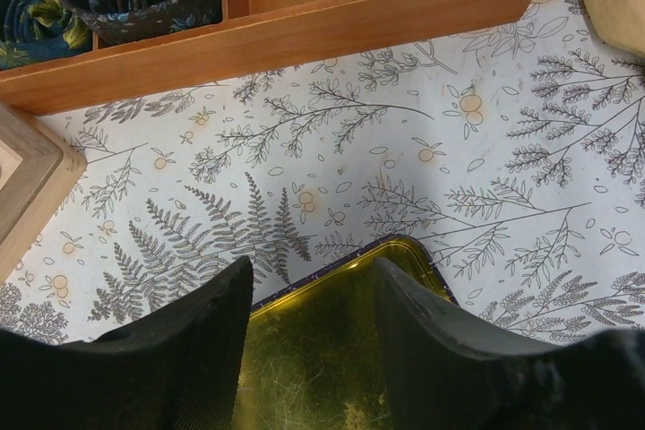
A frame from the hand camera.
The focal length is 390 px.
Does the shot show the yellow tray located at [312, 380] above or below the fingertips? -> Below.
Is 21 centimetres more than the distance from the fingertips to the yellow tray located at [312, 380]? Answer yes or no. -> Yes.
